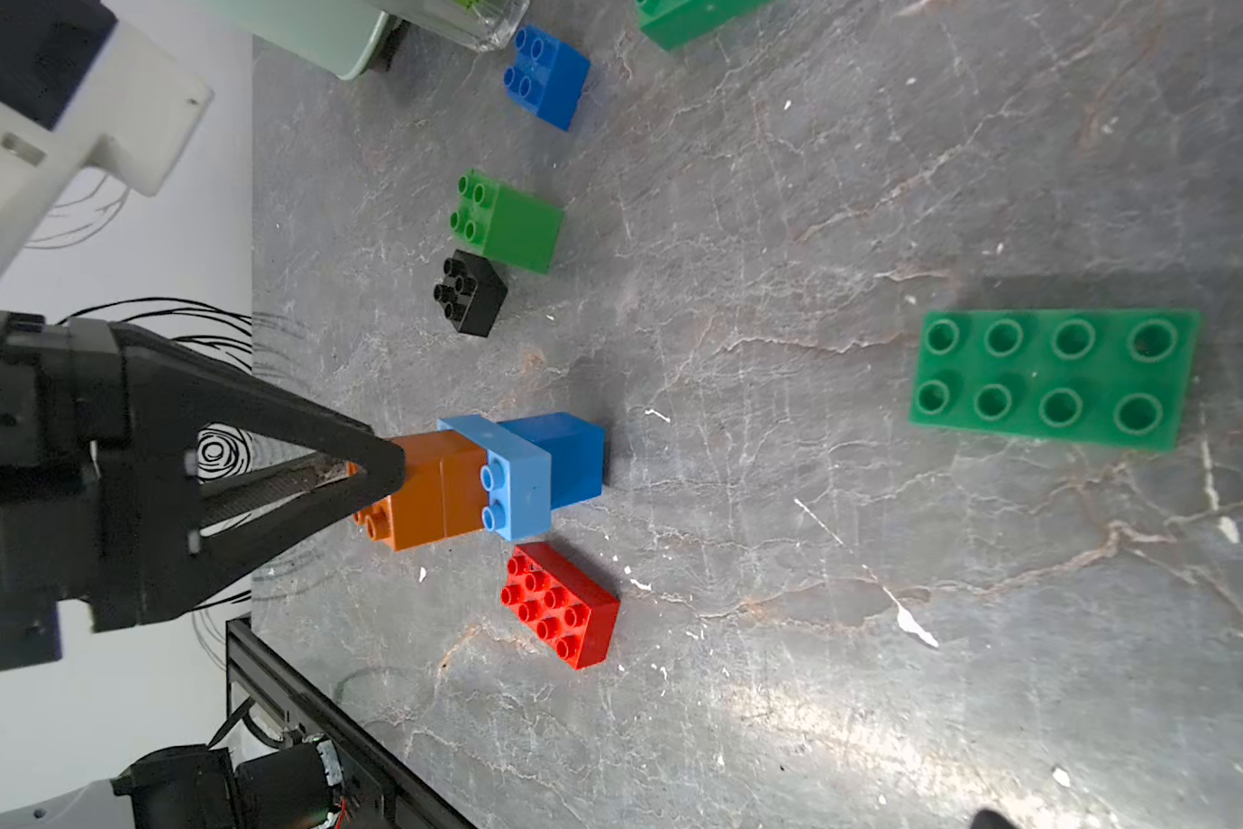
What's the blue square at 549,75's width?
36 millimetres

